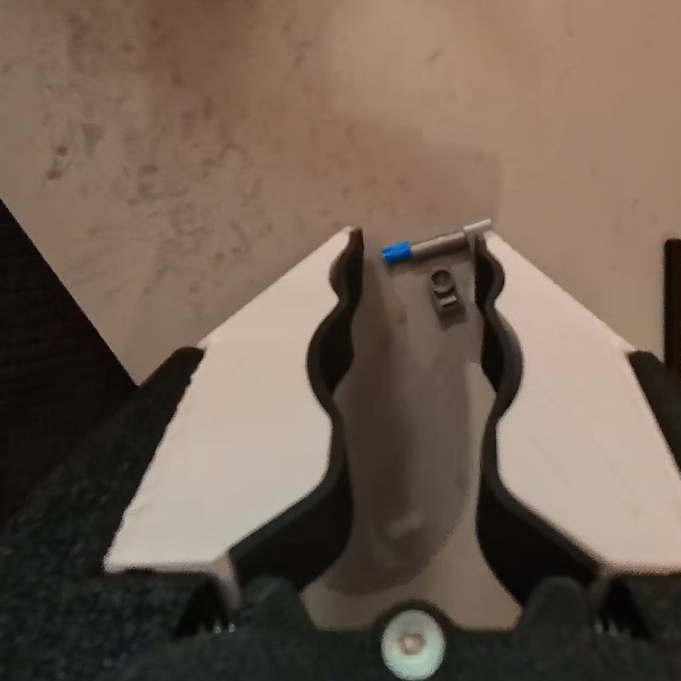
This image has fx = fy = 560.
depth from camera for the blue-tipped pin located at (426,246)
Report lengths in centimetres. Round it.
16 centimetres.
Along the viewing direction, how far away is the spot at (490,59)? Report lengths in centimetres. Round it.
14 centimetres.
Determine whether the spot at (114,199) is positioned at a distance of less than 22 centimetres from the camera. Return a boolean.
True
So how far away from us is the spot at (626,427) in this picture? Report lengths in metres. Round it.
0.08 metres.
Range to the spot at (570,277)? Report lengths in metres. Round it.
0.16 metres.
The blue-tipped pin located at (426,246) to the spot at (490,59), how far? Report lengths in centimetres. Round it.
5 centimetres.
